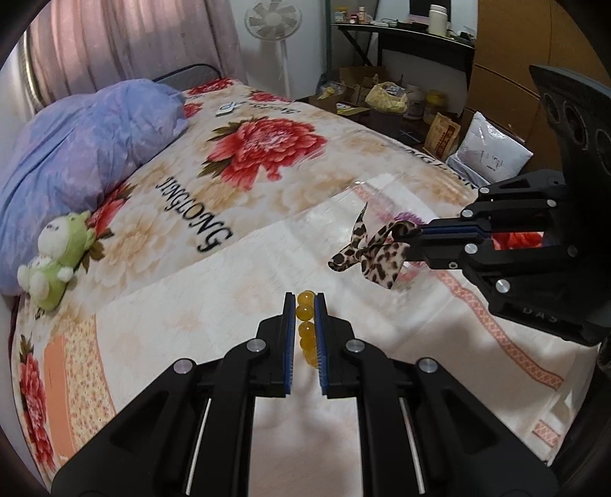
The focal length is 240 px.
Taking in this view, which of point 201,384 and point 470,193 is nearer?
point 201,384

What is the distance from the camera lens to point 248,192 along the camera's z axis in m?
0.378

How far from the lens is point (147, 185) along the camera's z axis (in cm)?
44.8

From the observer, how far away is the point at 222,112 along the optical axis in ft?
2.149

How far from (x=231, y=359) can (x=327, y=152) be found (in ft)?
1.424

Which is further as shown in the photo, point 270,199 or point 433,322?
point 270,199

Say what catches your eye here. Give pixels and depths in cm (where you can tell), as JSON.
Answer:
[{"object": "white towel", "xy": [305, 433], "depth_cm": 17.5}, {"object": "yellow bead bracelet", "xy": [306, 330]}]

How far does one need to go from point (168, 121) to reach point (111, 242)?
0.401m

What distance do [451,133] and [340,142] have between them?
99.7 cm

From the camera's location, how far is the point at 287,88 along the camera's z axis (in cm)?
134.6

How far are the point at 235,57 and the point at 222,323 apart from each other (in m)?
1.477

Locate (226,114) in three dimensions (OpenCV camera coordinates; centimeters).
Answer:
(-24.6, -41.9, 63.6)

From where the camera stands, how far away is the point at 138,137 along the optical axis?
0.469 meters

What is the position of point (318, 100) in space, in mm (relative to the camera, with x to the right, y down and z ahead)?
(98, -978, 1362)

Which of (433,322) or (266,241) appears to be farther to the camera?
(266,241)

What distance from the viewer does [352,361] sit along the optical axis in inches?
2.89

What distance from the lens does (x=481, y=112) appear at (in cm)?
81.7

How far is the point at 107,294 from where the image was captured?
271mm
